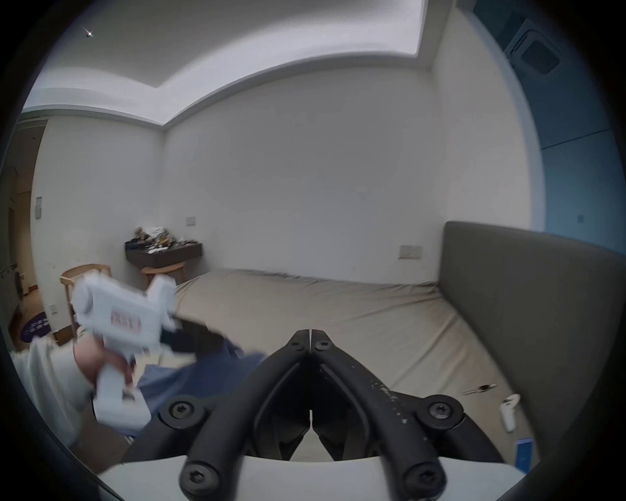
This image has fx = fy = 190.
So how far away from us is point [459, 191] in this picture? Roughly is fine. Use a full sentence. From where the picture was taken, point [459, 191] is about 101 cm away.
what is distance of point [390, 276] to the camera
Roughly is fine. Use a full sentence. Relative to the camera, point [390, 276] sits at a depth of 135 cm.
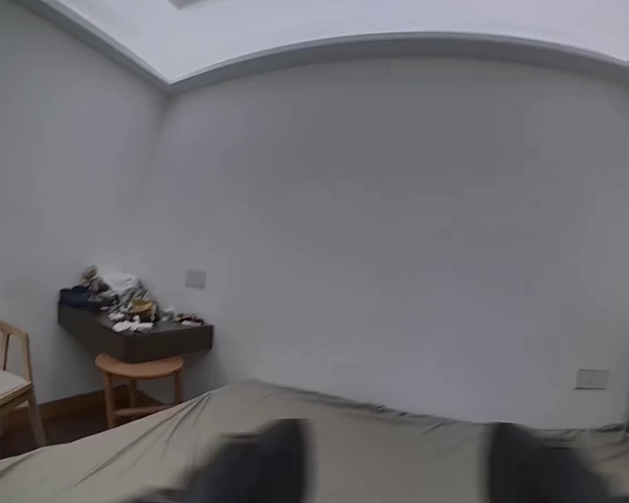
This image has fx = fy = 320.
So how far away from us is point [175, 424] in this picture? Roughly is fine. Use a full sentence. From where the picture was taken, point [175, 424] is about 101 cm away.
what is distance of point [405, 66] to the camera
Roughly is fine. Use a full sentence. Relative to the camera, point [405, 66] sits at a depth of 155 cm.
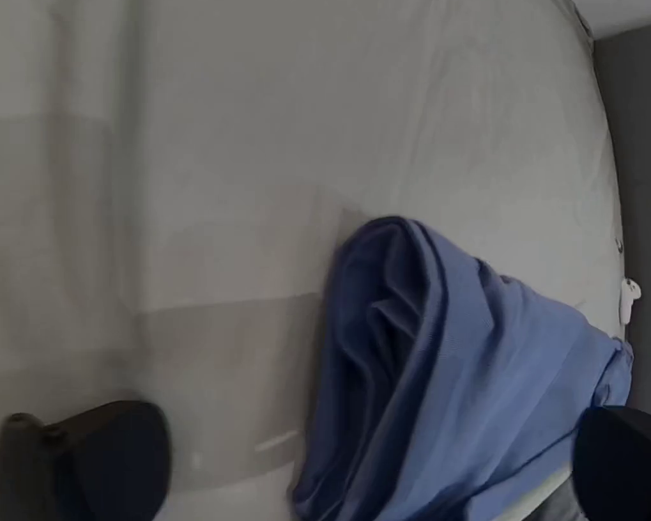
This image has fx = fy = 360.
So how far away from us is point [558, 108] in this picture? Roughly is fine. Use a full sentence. From where the picture was taken, point [558, 108] is about 41 cm away.
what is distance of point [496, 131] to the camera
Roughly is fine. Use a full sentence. Relative to the camera, point [496, 131] sits at a depth of 24 cm.
